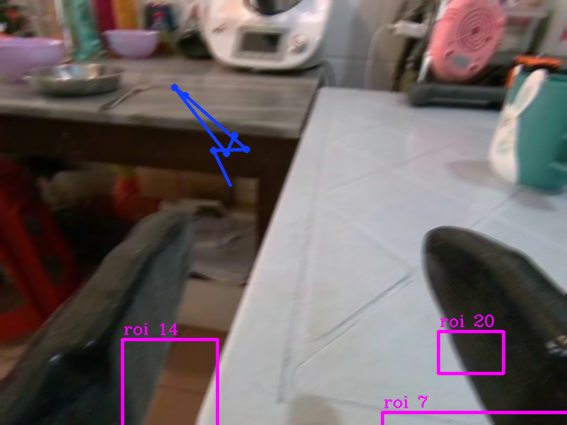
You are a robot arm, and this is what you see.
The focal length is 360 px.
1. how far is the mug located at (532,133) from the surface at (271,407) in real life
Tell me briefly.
approx 30.1 cm
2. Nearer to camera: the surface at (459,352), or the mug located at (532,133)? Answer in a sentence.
The surface at (459,352) is nearer.
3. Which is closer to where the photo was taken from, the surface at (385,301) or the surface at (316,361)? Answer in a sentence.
The surface at (316,361) is closest.
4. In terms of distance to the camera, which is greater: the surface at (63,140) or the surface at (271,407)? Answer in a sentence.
The surface at (63,140), it's more distant.
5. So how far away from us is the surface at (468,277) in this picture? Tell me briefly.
Looks like 7.9 cm.
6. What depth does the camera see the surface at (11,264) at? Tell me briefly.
Approximately 86.1 cm.
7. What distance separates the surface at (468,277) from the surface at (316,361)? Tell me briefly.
Best guess: 9.9 cm.
